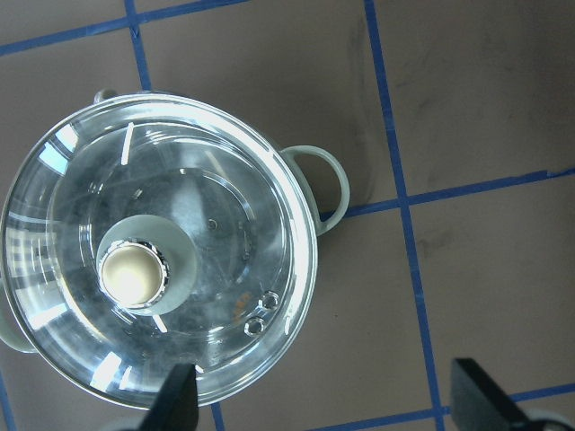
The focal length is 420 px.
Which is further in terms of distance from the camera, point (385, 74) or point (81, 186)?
point (385, 74)

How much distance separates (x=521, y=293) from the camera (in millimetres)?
448

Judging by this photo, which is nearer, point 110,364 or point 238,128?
point 238,128

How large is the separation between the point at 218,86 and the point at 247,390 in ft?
1.097

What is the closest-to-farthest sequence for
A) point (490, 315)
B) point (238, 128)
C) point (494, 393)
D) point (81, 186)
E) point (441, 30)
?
1. point (494, 393)
2. point (238, 128)
3. point (81, 186)
4. point (441, 30)
5. point (490, 315)

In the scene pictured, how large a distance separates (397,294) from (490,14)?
0.305m

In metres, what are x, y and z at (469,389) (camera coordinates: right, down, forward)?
(0.052, 0.052, 0.123)

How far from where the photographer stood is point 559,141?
0.432 metres

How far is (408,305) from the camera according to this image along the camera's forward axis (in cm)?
45.3

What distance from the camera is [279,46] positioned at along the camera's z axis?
429 mm

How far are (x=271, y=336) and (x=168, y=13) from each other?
34.0 centimetres

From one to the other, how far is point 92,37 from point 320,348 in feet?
1.352

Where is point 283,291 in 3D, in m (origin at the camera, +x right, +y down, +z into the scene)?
(-0.008, 0.062, 0.328)

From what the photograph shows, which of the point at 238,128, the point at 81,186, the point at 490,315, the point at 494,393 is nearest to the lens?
the point at 494,393

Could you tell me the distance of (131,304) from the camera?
0.259 meters

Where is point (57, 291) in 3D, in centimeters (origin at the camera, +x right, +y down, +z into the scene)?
(-19.0, 6.4, 33.5)

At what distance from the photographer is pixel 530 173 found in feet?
1.430

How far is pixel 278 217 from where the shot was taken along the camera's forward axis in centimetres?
32.4

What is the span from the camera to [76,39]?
433mm

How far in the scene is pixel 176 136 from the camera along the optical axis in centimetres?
32.3

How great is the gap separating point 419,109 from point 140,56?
296mm

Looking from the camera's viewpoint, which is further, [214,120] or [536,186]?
[536,186]

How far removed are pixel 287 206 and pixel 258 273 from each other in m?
0.063
